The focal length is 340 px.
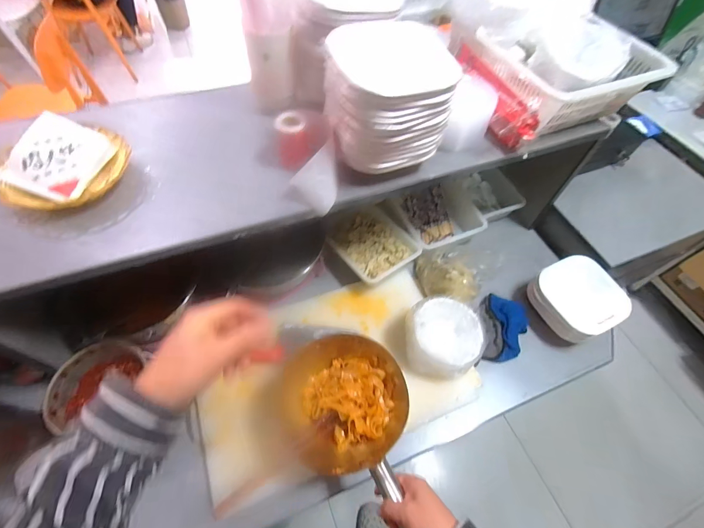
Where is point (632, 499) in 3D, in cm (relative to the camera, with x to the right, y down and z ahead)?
(94.5, 79.4, 115.8)

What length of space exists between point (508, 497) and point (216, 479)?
122.0cm

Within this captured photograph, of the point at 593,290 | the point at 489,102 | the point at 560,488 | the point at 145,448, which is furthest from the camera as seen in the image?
the point at 560,488

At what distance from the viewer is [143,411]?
293mm

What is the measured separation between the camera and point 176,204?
773 mm

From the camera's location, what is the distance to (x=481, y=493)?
4.529 ft

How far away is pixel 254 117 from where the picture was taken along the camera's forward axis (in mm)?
765

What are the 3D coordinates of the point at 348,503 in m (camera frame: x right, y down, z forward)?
(-0.013, 0.825, 1.183)

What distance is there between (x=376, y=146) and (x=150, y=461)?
46.4 centimetres

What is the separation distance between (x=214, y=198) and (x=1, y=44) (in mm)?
2008

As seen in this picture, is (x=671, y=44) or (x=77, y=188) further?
(x=671, y=44)

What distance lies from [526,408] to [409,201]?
3.316 ft

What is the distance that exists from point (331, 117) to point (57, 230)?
449mm

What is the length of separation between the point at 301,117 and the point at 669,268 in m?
1.729

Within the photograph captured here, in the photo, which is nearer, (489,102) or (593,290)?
(489,102)

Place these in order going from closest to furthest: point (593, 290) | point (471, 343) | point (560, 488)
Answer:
point (471, 343)
point (593, 290)
point (560, 488)

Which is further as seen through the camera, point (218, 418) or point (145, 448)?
point (218, 418)

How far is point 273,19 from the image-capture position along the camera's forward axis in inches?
21.41

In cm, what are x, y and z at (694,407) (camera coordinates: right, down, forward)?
(141.8, 59.5, 142.4)

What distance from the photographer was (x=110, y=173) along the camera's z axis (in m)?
0.549

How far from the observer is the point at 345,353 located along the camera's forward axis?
2.193 ft

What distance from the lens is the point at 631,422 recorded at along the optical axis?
1344 mm

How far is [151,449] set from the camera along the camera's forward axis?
0.295m
